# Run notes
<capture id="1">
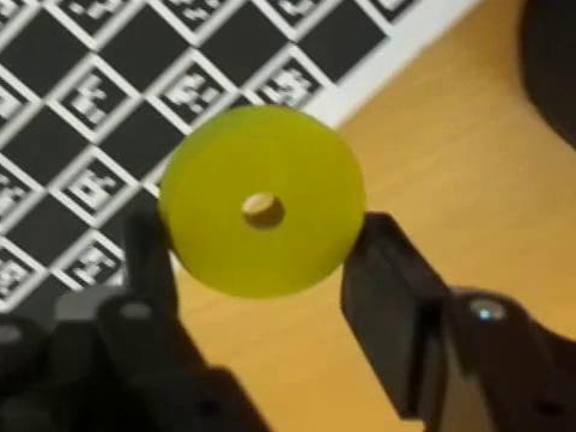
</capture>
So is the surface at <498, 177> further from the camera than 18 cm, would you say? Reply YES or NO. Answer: YES
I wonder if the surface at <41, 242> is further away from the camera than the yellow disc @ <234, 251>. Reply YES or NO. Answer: YES
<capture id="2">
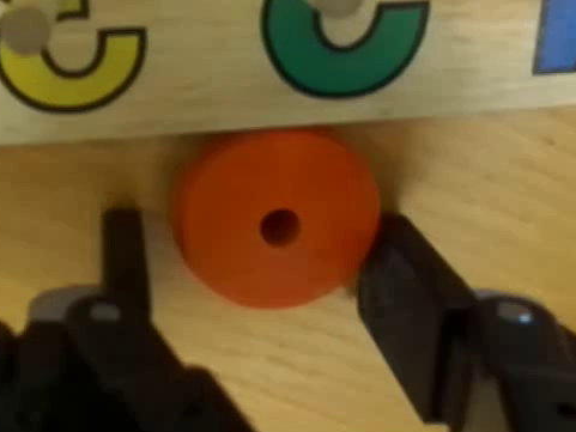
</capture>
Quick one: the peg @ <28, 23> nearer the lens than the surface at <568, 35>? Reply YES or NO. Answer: YES
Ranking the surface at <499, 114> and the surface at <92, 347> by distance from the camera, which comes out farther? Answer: the surface at <499, 114>
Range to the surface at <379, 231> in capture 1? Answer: about 16.2 cm
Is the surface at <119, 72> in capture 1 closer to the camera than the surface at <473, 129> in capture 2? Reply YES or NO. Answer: NO
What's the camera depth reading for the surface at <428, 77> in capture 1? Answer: about 28.1 cm
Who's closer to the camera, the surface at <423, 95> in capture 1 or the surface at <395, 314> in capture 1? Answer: the surface at <395, 314> in capture 1
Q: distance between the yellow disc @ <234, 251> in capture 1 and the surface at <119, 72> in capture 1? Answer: about 9.7 cm
